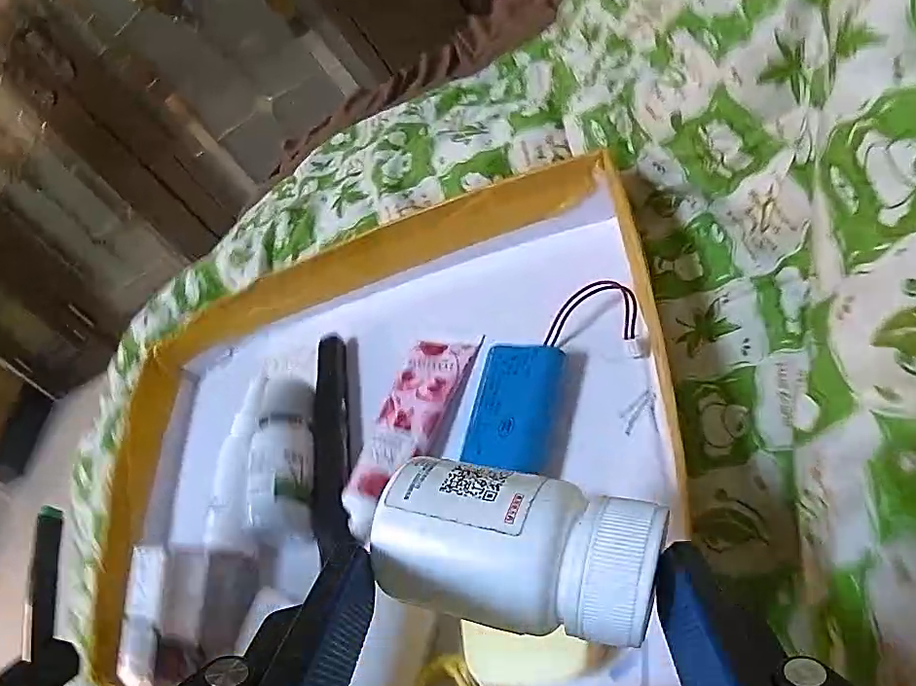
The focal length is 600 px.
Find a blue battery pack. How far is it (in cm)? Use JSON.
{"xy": [509, 407], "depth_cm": 23.0}
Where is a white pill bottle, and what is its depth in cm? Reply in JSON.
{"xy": [512, 547], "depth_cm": 11.3}
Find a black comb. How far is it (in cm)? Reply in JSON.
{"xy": [331, 430], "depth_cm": 27.4}
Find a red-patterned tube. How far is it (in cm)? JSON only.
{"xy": [414, 410], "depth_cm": 25.8}
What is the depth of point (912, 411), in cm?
10.6
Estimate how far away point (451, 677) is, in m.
0.204
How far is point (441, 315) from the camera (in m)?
0.291
